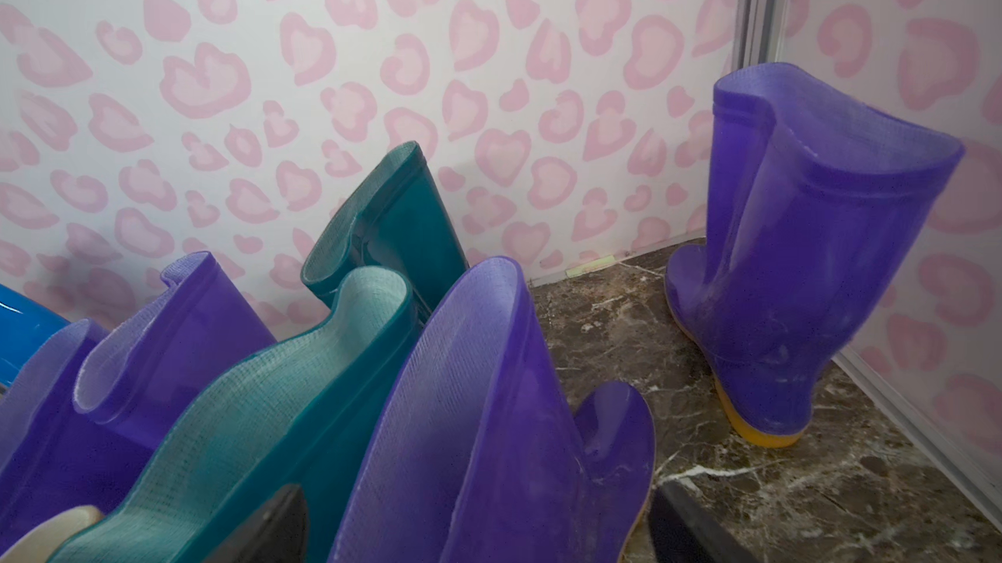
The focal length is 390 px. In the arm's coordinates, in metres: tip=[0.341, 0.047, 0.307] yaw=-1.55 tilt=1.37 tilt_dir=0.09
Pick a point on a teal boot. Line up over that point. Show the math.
Teal boot: at (258, 415)
Spot straight below the gripper: below the picture
Gap right in the picture ~ -0.098 m
Gap up in the picture ~ 0.049 m
Picture right, in the arm's axes = (cos(yaw), sin(yaw)) = (cos(-1.55), sin(-1.55)) = (0.021, -1.000)
Picture up, in the arm's axes = (-sin(yaw), cos(yaw)) = (1.000, 0.021)
Move = gap right * picture right + gap up * picture up = -0.098 * (0.021, -1.000) + 0.049 * (1.000, 0.021) = (0.047, 0.099) m
Goal = tip + move = (0.341, 0.047) + (0.047, 0.099) = (0.388, 0.146) m
Distance to move = sqrt(0.047**2 + 0.099**2) = 0.110 m
Lined up to begin with (within 0.02 m)? 0.110 >= 0.02, so no
